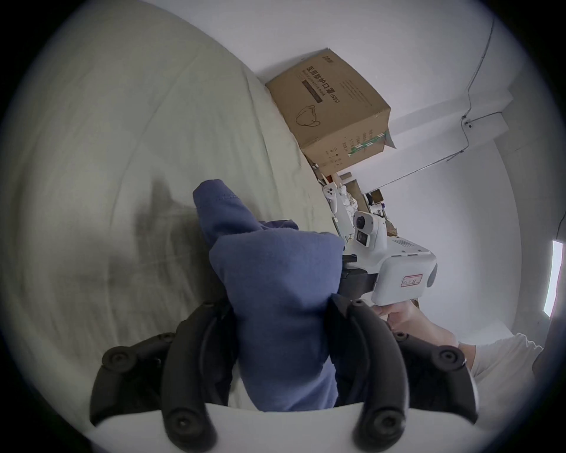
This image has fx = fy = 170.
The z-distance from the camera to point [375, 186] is 2.659 meters.
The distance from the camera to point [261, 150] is 0.312 meters.
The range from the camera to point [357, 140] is 0.781 meters.
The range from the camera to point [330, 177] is 1.227 meters.
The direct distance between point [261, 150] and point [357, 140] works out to 0.726 meters.
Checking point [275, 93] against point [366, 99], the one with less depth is point [366, 99].
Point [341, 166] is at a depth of 1.086 meters.
